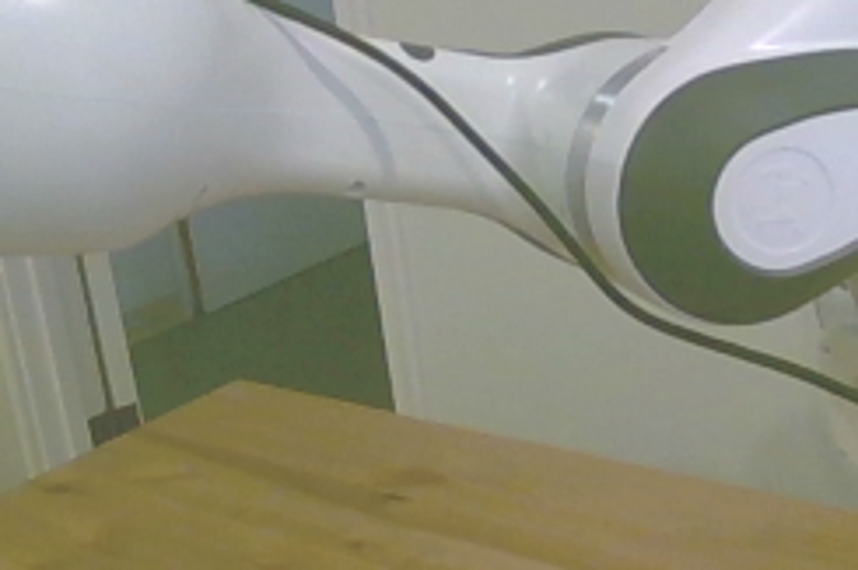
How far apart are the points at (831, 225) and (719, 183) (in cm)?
4.0
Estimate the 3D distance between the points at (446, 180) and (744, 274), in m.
0.141
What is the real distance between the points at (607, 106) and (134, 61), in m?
0.162
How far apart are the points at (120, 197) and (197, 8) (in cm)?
6.2
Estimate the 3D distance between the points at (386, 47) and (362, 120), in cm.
3.1
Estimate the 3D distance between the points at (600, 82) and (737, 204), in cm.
8.1
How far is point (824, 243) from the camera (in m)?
0.433
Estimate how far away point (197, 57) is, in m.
0.402
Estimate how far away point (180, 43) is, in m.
0.394
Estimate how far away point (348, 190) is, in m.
0.518
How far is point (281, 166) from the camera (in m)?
0.495
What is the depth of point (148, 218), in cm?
40.7
